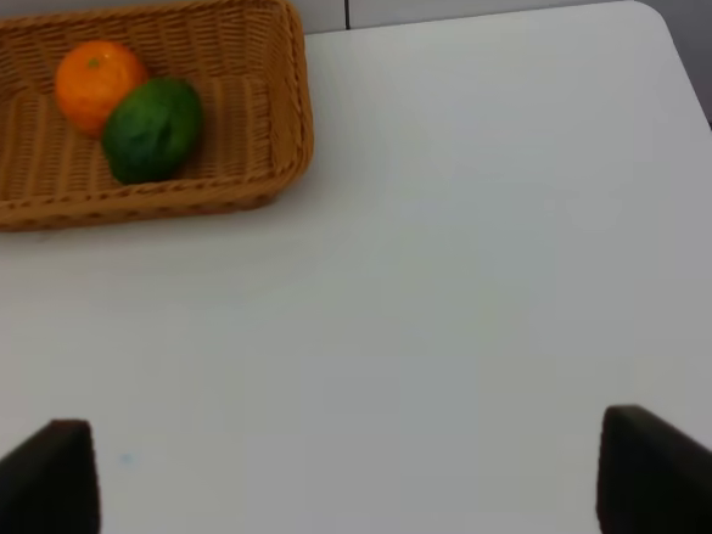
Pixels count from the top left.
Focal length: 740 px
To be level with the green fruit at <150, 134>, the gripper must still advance 42.8 centimeters.
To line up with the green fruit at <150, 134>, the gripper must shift left.
